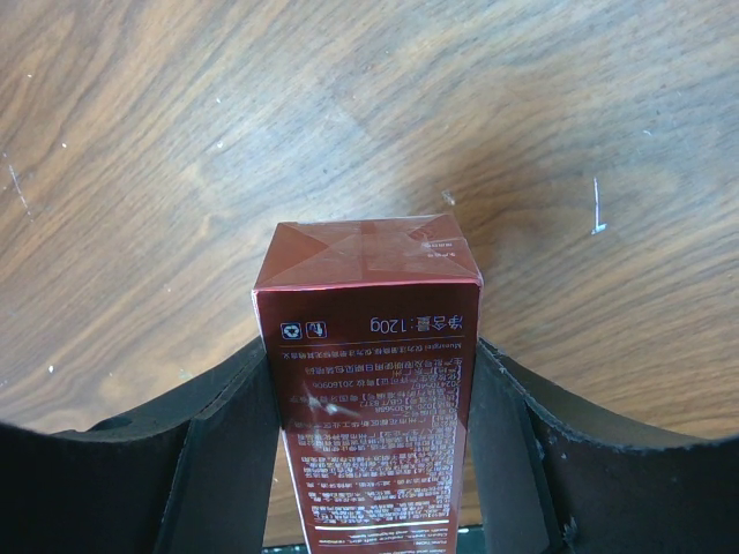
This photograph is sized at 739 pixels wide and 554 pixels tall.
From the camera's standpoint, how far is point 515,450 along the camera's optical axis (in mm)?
81

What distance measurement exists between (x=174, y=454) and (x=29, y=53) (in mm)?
276

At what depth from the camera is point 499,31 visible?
0.171 meters

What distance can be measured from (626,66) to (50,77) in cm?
28.0

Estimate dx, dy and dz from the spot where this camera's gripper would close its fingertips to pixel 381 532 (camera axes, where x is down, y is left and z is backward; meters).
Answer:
(0.071, -0.002, -0.012)

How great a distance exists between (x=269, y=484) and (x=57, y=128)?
25.1 cm

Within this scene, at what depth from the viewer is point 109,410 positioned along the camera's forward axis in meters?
0.374

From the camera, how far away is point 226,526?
0.085 m

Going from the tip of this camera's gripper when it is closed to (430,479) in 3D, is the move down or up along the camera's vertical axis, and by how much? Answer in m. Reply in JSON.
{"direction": "down", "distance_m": 0.045}

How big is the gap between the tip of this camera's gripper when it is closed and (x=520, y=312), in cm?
10.1

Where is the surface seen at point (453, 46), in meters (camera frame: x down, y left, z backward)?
(-0.094, -0.029, -0.178)

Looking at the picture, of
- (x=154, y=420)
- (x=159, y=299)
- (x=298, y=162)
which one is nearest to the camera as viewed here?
(x=154, y=420)

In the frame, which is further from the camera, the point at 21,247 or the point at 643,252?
the point at 21,247

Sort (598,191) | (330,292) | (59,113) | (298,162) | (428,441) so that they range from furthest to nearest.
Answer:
(59,113), (298,162), (598,191), (428,441), (330,292)

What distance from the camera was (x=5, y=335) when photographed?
369 mm

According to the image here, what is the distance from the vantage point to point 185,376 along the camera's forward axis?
323 mm

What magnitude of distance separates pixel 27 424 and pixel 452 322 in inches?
19.18

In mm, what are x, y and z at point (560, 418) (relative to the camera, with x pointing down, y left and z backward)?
(22, -30, -76)

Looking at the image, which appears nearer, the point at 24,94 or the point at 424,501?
the point at 424,501

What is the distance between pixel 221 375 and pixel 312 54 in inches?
6.01

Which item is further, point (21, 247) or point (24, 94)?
point (21, 247)

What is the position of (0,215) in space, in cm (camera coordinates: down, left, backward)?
(-4.7, 25.6, -30.3)

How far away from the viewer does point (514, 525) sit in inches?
3.25

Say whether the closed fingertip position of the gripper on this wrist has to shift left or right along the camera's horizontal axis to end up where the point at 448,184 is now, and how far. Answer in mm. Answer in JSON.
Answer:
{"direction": "right", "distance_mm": 33}

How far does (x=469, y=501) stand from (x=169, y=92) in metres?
0.296

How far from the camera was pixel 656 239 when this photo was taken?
0.616 feet

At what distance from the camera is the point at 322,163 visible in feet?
0.711
